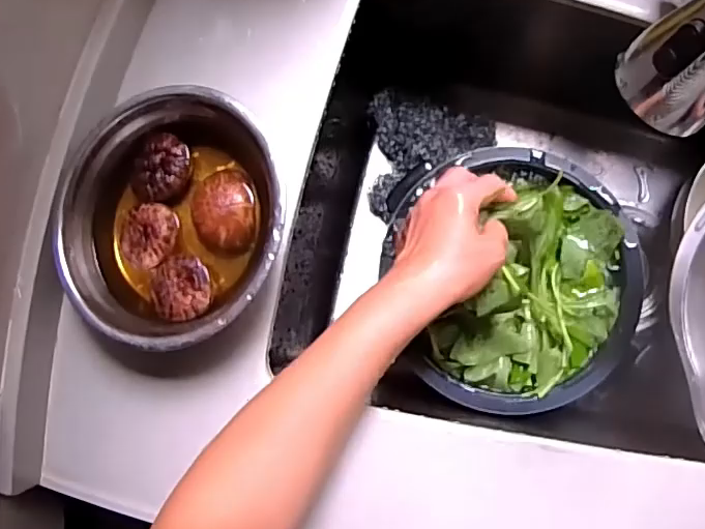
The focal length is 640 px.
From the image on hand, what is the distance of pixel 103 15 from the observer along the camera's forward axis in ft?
1.446

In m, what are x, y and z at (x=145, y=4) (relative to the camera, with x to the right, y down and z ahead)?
(-0.188, -0.219, 0.494)

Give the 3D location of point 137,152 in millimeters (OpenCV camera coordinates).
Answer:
(-164, -84, 455)

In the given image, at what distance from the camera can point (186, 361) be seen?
45.9 centimetres

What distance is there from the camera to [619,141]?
0.718m

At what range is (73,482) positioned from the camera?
1.488 feet

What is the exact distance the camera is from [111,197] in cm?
46.2

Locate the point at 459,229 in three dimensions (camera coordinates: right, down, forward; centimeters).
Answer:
(7.0, -2.3, 41.7)

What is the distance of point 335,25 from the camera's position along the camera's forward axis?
479mm

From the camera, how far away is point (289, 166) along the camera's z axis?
47.1 centimetres

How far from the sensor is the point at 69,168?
0.433 m

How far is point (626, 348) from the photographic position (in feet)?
1.740
